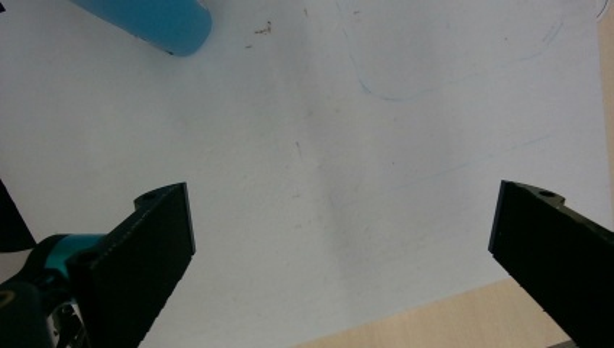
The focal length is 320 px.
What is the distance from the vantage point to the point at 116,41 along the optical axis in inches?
9.40

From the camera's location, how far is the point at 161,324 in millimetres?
290

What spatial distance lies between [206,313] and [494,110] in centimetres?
31.5

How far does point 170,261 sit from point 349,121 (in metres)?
0.204

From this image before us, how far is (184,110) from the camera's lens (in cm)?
25.2

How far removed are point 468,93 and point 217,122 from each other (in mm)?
211

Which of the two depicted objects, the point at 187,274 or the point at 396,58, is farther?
the point at 187,274

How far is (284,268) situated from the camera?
0.939 ft

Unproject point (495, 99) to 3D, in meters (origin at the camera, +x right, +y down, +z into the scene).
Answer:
(0.162, -0.063, 0.268)

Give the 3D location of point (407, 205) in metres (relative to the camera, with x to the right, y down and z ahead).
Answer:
(0.090, 0.028, 0.282)

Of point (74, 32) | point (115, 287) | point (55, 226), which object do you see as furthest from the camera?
point (55, 226)

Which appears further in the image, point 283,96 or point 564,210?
point 283,96

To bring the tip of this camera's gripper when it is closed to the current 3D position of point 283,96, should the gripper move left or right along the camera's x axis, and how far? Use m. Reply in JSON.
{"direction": "left", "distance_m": 0.028}

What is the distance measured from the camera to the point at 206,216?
10.68 inches

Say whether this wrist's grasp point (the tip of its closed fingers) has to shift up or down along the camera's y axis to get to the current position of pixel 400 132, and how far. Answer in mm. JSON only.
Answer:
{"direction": "up", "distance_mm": 41}

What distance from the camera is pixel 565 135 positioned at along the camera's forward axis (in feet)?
0.915

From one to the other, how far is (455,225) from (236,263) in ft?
0.665

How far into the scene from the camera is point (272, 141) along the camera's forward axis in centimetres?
26.1

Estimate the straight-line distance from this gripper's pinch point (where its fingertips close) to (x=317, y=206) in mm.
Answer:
165

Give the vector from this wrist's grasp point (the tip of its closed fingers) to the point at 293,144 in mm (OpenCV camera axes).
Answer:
(-20, -31, 151)

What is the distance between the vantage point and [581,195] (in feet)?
0.957

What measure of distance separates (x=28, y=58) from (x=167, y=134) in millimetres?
114

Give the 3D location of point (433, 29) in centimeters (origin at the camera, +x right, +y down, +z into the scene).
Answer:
(10.2, -11.6, 25.2)

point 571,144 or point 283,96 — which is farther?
point 571,144

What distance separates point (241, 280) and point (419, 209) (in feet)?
0.570

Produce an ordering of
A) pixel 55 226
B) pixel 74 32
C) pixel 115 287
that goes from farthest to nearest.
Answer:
pixel 55 226 → pixel 74 32 → pixel 115 287

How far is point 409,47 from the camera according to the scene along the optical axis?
253mm
